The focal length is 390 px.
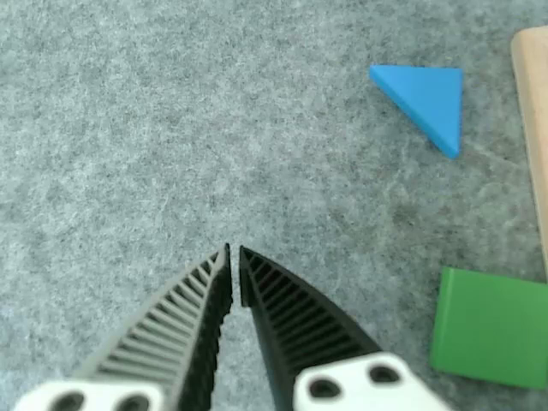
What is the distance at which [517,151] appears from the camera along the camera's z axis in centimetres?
14.9

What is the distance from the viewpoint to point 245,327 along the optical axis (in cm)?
15.2

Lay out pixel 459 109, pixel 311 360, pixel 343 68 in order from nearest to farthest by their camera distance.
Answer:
pixel 311 360, pixel 459 109, pixel 343 68

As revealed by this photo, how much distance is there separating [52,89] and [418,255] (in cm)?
18.1

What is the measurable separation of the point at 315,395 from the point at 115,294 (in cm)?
11.6

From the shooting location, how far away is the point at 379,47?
16.4 centimetres

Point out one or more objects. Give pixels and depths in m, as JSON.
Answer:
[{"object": "blue triangle", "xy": [424, 95], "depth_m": 0.147}]

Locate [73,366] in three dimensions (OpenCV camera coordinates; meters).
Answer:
(-0.082, 0.065, 0.160)

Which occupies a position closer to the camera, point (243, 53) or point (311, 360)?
point (311, 360)

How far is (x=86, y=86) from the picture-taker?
183 mm

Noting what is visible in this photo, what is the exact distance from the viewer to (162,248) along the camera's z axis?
0.535 ft

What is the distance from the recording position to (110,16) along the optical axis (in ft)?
0.615

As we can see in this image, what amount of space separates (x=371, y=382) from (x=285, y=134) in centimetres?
11.3

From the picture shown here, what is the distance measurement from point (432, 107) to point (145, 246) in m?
0.127

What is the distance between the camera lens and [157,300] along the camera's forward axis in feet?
0.318

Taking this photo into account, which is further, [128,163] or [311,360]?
[128,163]

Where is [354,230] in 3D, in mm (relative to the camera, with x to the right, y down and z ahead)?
(32, 9, 153)

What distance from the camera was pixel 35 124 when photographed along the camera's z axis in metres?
0.183
